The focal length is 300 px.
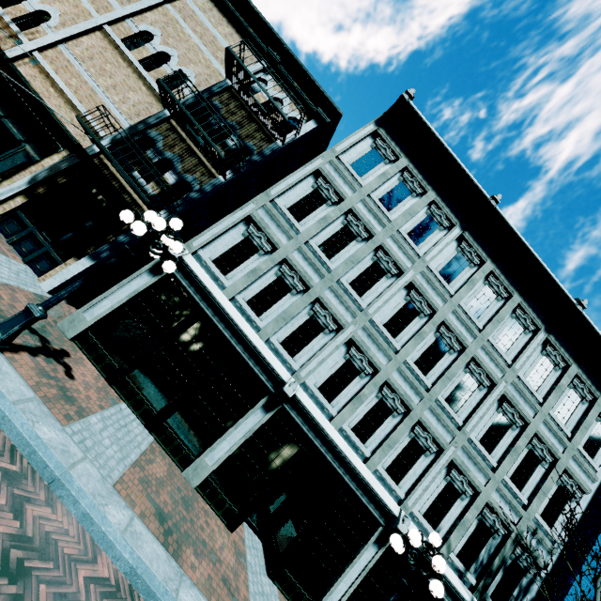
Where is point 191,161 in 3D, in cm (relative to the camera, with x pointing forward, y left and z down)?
(1047, 381, -483)

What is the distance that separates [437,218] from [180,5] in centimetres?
1270

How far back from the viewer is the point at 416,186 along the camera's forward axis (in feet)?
36.7

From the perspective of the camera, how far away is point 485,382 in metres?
10.4

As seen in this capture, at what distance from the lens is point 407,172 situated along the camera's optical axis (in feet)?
36.7

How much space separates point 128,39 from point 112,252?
8.15m

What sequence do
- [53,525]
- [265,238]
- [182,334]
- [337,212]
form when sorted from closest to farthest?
[53,525] < [182,334] < [265,238] < [337,212]

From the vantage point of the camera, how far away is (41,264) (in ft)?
29.6

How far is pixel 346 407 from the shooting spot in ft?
29.7

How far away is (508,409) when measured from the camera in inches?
408

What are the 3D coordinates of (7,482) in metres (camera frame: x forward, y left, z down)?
(3.65, 3.55, 2.21)

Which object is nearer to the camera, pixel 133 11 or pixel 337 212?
pixel 337 212

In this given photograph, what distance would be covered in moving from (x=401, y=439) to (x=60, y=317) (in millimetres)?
10613

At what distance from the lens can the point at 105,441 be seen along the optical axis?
19.0 feet

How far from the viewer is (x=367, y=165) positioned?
36.1 ft

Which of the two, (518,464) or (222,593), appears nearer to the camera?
(222,593)

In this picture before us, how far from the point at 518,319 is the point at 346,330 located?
698cm

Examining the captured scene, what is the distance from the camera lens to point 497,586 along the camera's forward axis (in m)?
9.28

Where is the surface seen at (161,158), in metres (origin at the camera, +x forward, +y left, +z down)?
(10.23, 4.75, -4.85)

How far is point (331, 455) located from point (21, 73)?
1521cm

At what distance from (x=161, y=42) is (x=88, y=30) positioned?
2.30 metres

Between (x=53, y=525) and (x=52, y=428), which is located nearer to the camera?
(x=53, y=525)

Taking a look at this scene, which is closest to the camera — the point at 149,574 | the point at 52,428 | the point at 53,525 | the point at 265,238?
the point at 53,525
